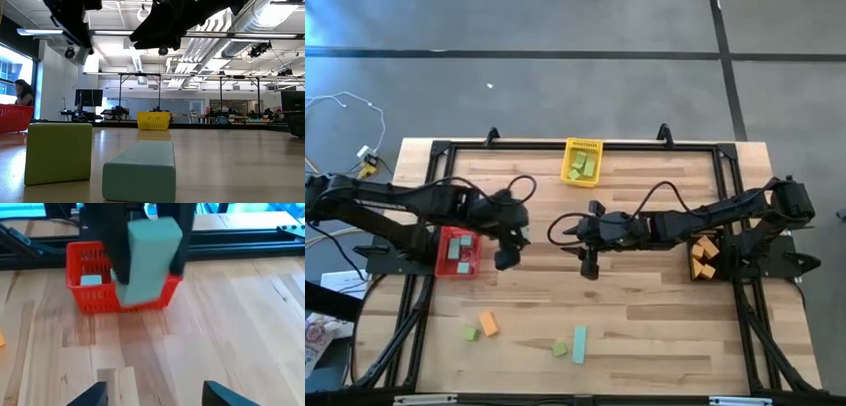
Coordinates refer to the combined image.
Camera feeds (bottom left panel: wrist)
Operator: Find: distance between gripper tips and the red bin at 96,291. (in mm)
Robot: ~282 mm
